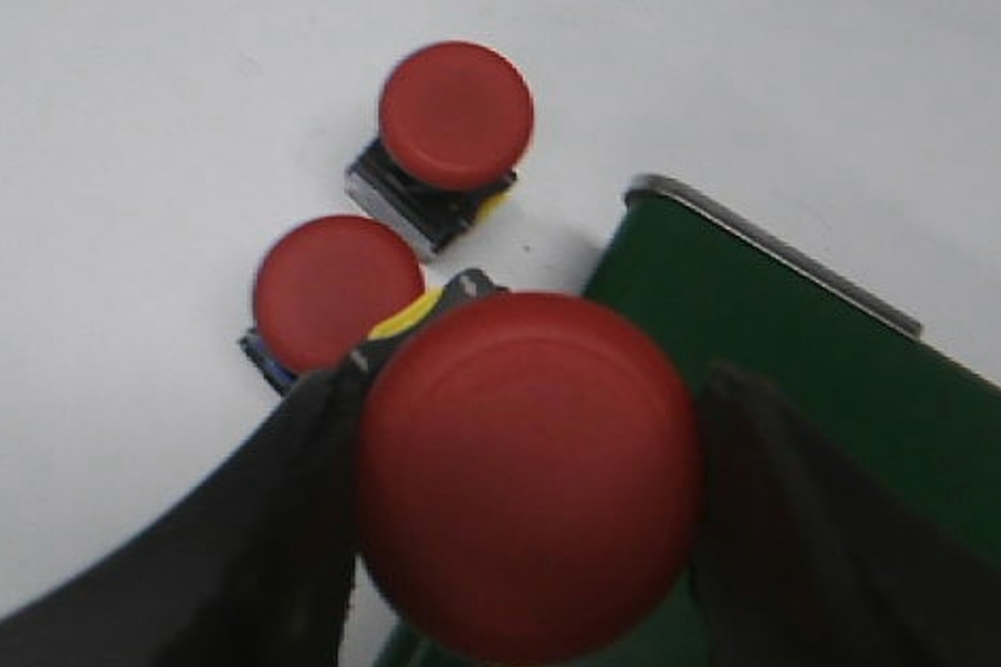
Q1. Grasp planning: width of the red button, in cm?
A1. 4 centimeters

Q2. Any idea how far the white desk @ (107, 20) is from the red button @ (526, 474), in cm?
A2. 25 centimeters

Q3. Find the depth of the green belt. [cm]
A3. 26 centimeters

Q4. For the red button and the white desk, which is farther from the camera?
A4. the white desk

